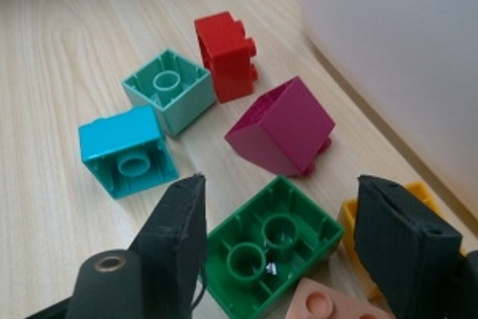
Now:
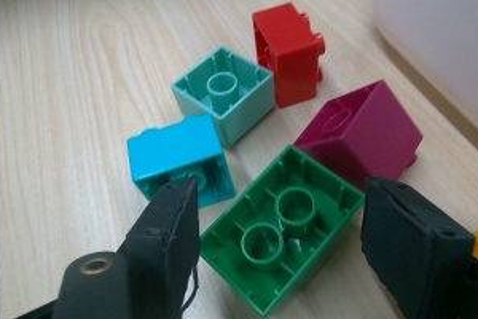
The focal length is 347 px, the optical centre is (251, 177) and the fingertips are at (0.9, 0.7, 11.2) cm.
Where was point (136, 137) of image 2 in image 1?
[87, 125]
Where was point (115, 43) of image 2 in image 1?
[75, 46]
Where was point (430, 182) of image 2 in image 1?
[344, 163]
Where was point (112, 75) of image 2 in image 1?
[71, 75]
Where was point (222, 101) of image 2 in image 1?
[165, 95]
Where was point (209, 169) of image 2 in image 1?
[153, 153]
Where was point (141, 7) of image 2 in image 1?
[100, 13]
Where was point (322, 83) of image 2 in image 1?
[258, 81]
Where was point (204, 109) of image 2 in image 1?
[149, 102]
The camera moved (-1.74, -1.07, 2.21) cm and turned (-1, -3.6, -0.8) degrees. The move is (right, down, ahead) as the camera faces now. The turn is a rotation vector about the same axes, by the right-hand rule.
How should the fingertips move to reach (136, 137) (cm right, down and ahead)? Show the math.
In image 1: (87, 125)
Lens distortion: small
Corrected for the turn = (87, 125) rotated by (1, 3.6, 0.8) degrees = (113, 118)
Disparity in x = 113 - 136 = -23 px
Pixels from centre = 113 - 251 = -138 px
Depth = (focal length * move right - pixels from centre * move ahead) / disparity = (347 * (-1.74) - (-138) * 2.21) / (-23) = (-603.78 - (-304.98)) / (-23) = -298.8 / (-23) = 13.0 cm
Right of the camera = (x - centre x) * depth / focal length = (136 - 251) * 13.0 / 347 = -4.3 cm
Down from the camera = (y - centre y) * depth / focal length = (137 - 177) * 13.0 / 347 = -1.5 cm
From the fingertips = (right, down, depth) - fingertips = (-4.3, -1.5, 13.0) - (0.9, 0.7, 11.2) = (-5.2, -2.2, 1.8) cm
Between the fingers? no
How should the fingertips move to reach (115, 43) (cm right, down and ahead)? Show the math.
In image 1: (75, 46)
Lens distortion: small
Corrected for the turn = (75, 46) rotated by (1, 3.6, 0.8) degrees = (102, 41)
Disparity in x = 102 - 115 = -13 px
Pixels from centre = 102 - 251 = -149 px
Depth = (focal length * move right - pixels from centre * move ahead) / disparity = (347 * (-1.74) - (-149) * 2.21) / (-13) = (-603.78 - (-329.29)) / (-13) = -274.49 / (-13) = 21.1 cm
Right of the camera = (x - centre x) * depth / focal length = (115 - 251) * 21.1 / 347 = -8.3 cm
Down from the camera = (y - centre y) * depth / focal length = (43 - 177) * 21.1 / 347 = -8.1 cm
From the fingertips = (right, down, depth) - fingertips = (-8.3, -8.1, 21.1) - (0.9, 0.7, 11.2) = (-9.2, -8.8, 9.9) cm
Between the fingers? no
